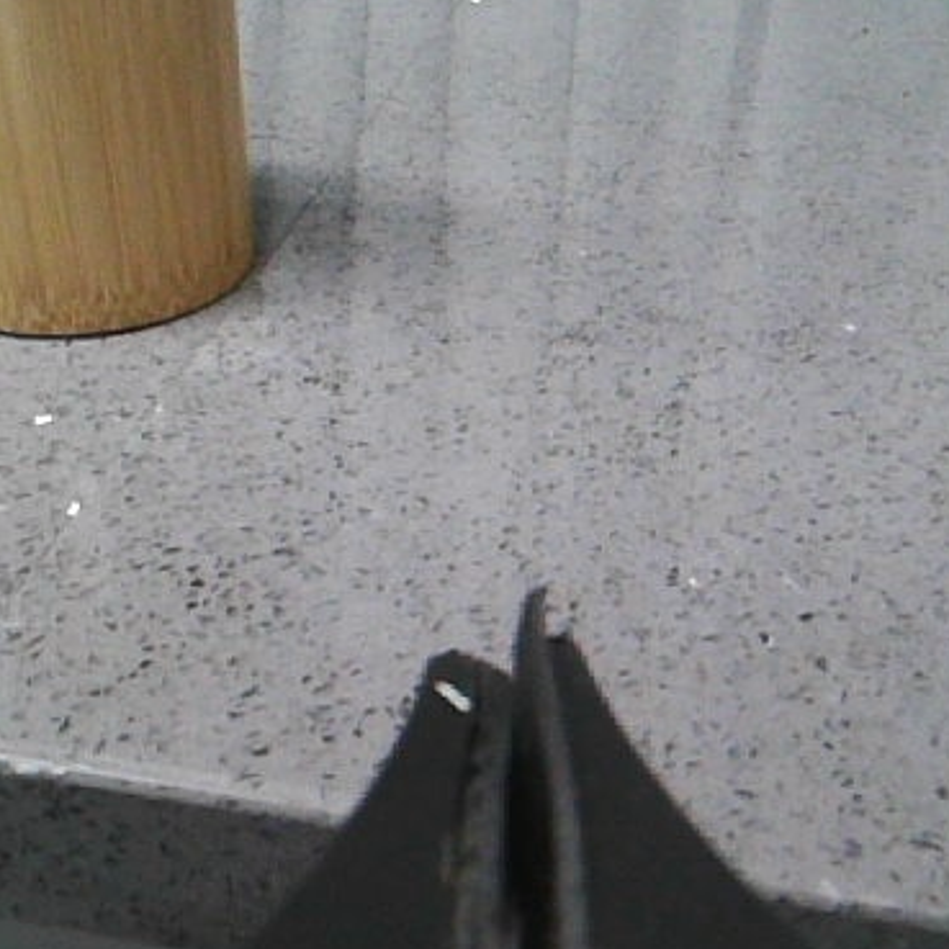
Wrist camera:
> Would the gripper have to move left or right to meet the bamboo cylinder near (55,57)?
left
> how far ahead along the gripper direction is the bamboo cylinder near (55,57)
approx. 17.0 centimeters
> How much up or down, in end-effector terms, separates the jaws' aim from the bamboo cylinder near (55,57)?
up: 4.5 centimeters
